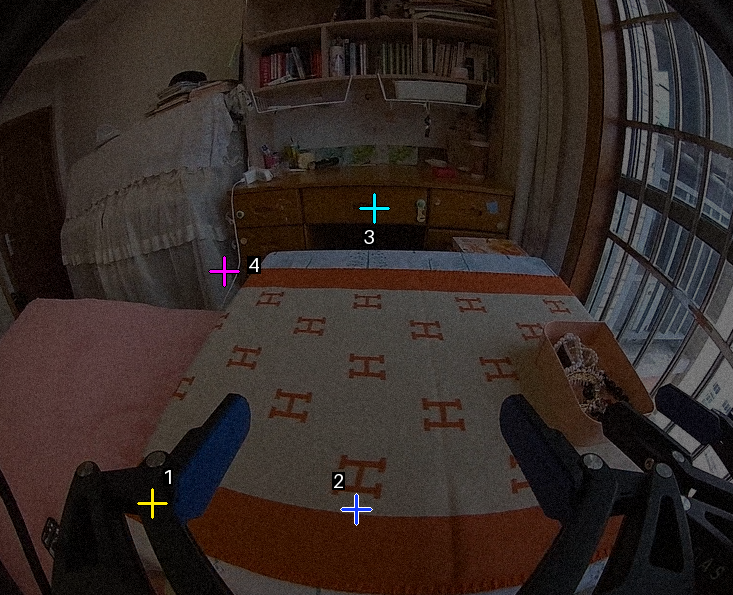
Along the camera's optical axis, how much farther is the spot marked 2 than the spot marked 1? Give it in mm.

171

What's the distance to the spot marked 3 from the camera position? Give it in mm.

1114

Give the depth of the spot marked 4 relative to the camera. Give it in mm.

1285

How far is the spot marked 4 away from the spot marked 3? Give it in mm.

753

